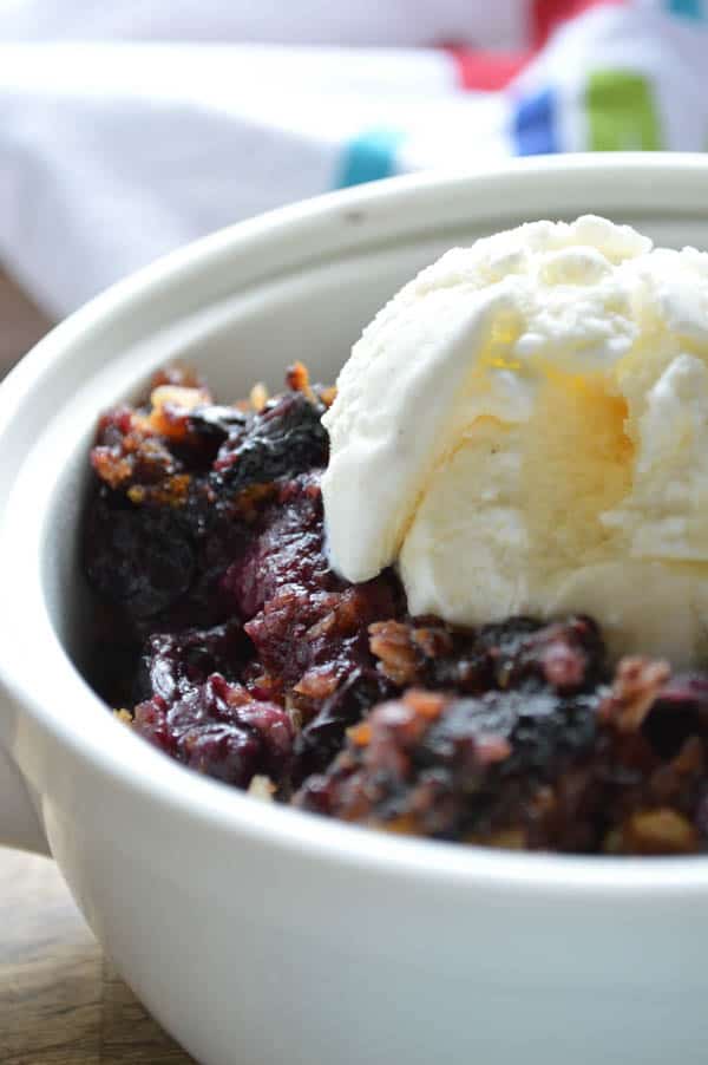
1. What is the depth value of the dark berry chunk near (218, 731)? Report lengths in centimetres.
That's 29.2 cm.
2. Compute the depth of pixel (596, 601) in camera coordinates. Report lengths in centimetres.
Around 29.2 cm.
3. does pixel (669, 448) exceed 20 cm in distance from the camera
Yes.
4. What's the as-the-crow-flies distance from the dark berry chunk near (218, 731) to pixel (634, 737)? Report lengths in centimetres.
Best guess: 5.5 cm.
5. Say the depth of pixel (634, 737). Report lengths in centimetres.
The depth is 26.6 cm.
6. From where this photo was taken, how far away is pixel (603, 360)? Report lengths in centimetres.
Depth: 29.2 cm.
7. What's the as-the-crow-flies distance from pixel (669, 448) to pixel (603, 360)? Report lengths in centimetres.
Best guess: 1.4 cm.
